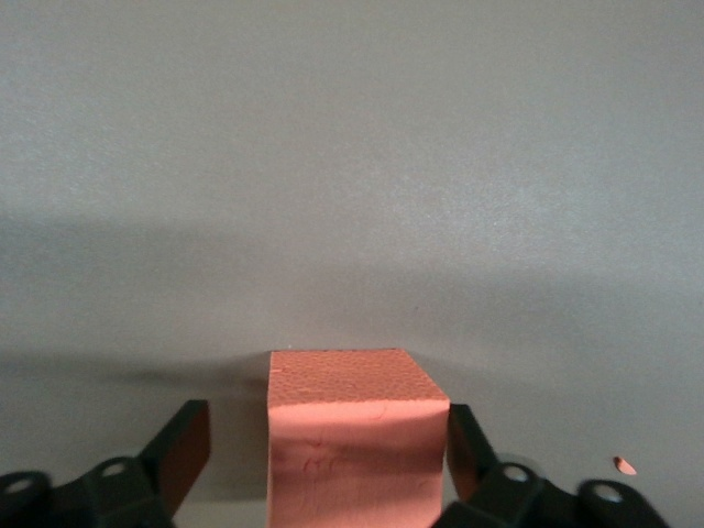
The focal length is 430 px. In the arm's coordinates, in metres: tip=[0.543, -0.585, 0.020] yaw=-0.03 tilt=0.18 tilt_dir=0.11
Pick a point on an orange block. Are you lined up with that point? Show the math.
Orange block: at (350, 435)
Spot straight below the gripper: (328, 429)
Error right in the picture ≈ 0.004 m
Error up in the picture ≈ 0.012 m
Picture right, in the arm's axes = (cos(yaw), sin(yaw)) = (cos(-0.03), sin(-0.03)) = (1.000, -0.030)
Picture up, in the arm's axes = (-sin(yaw), cos(yaw)) = (0.030, 1.000)
Move = error right × picture right + error up × picture up = 0.004 × (1.000, -0.030) + 0.012 × (0.030, 1.000) = (0.004, 0.012) m
Target = tip + move = (0.543, -0.585) + (0.004, 0.012) = (0.547, -0.573) m
Length of the move = √(0.004² + 0.012²) = 0.013 m
Lined up (within 0.02 m)? 0.013 < 0.02, so yes
